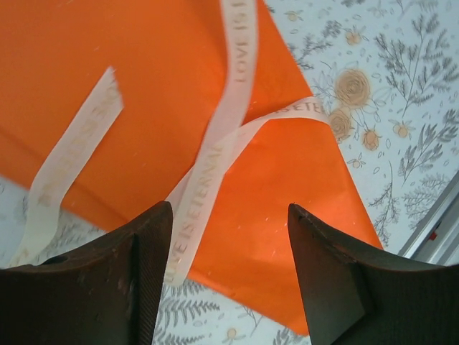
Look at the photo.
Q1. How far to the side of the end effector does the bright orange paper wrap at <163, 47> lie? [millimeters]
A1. 53 to the left

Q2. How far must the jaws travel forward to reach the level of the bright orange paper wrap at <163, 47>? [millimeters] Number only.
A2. 134

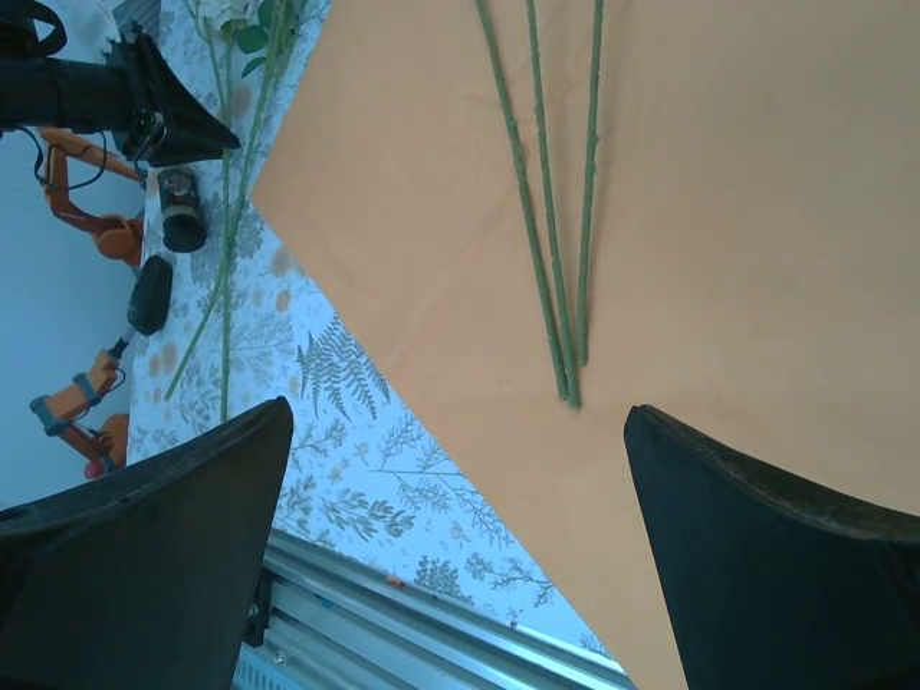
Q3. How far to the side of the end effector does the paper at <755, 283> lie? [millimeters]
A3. 146 to the right

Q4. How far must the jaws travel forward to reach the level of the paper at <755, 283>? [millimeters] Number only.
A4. 121

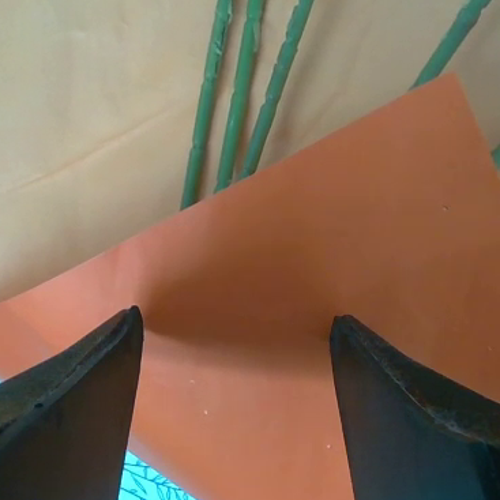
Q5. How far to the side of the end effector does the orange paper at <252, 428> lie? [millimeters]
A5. 6 to the right

